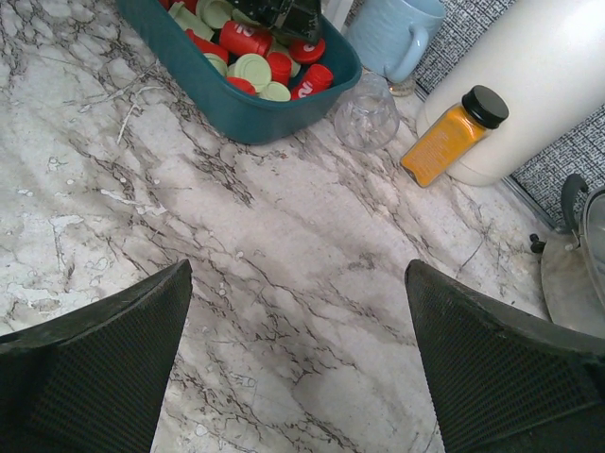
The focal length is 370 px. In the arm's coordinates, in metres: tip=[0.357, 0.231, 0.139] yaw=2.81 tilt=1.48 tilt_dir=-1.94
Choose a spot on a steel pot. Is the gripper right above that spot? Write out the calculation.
Steel pot: at (572, 264)
Spot straight below the gripper: (225, 354)
Error right in the image ≈ 0.308 m
Error up in the image ≈ 0.101 m
Image right, in the arm's axes = (cos(yaw), sin(yaw)) = (cos(2.81), sin(2.81)) = (-0.946, 0.326)
Image up, in the arm's axes = (-sin(yaw), cos(yaw)) = (-0.326, -0.946)
Move = error right × image right + error up × image up = 0.308 × (-0.946, 0.326) + 0.101 × (-0.326, -0.946) = (-0.324, 0.005) m
Goal = tip + move = (0.357, 0.231) + (-0.324, 0.005) = (0.033, 0.236) m
Distance to move = √((-0.324)² + 0.005²) = 0.324 m
Lined up (within 0.02 m)? 0.324 ≥ 0.02, so no
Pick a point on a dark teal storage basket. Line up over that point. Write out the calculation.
Dark teal storage basket: at (250, 120)
Spot straight below the gripper: (225, 354)
Error right in the image ≈ -0.012 m, ignoring height (the point only appears right of the landing spot because of the viewpoint)
Error up in the image ≈ 0.169 m
Image right, in the arm's axes = (cos(yaw), sin(yaw)) = (cos(2.81), sin(2.81)) = (-0.946, 0.326)
Image up, in the arm's axes = (-sin(yaw), cos(yaw)) = (-0.326, -0.946)
Move = error right × image right + error up × image up = -0.012 × (-0.946, 0.326) + 0.169 × (-0.326, -0.946) = (-0.044, -0.164) m
Goal = tip + move = (0.357, 0.231) + (-0.044, -0.164) = (0.313, 0.067) m
Distance to move = √((-0.044)² + (-0.164)²) = 0.170 m
Lined up to begin with (within 0.02 m)? 0.170 ≥ 0.02, so no
